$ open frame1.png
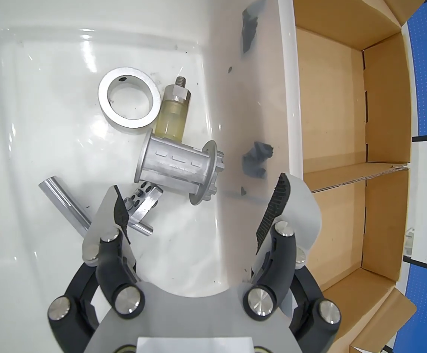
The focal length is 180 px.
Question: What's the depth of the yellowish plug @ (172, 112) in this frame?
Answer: About 0.152 meters.

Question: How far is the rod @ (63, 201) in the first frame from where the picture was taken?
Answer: I'd estimate 0.130 meters.

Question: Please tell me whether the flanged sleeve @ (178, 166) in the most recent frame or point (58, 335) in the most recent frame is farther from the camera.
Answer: The flanged sleeve @ (178, 166) in the most recent frame, it's more distant.

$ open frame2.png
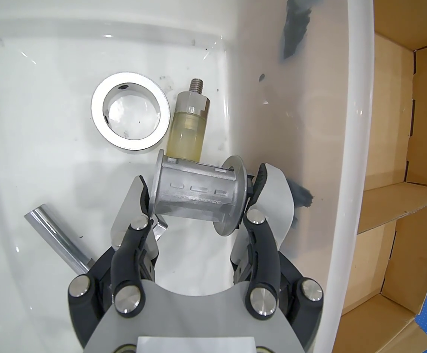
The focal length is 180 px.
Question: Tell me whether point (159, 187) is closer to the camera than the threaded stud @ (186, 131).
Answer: Yep.

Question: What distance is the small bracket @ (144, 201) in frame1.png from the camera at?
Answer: It's 0.143 meters away.

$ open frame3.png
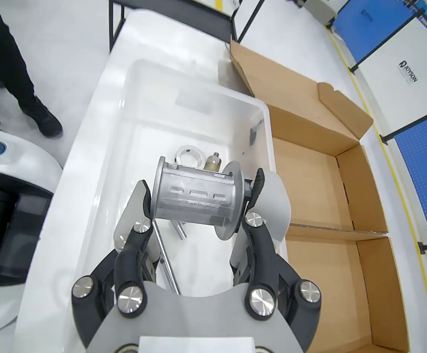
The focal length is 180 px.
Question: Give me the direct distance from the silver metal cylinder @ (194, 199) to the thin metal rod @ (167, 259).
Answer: Just about 0.151 meters.

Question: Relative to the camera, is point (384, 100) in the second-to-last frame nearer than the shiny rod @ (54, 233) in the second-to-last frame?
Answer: Nope.

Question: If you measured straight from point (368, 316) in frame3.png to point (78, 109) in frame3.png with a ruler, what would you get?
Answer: Just about 1.385 meters.

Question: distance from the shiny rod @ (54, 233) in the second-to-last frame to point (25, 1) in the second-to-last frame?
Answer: That's roughly 0.146 meters.

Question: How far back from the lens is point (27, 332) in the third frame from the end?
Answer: 0.129 meters.

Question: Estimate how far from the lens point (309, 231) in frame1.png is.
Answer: Approximately 0.089 meters.

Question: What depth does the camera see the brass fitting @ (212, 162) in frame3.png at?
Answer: It's roughly 0.288 meters from the lens.

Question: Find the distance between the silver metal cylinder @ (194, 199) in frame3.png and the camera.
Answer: I'd say 0.109 meters.

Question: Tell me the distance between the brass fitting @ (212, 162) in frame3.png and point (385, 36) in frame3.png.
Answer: They're about 3.853 meters apart.

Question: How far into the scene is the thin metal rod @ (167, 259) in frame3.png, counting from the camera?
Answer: Its depth is about 0.221 meters.

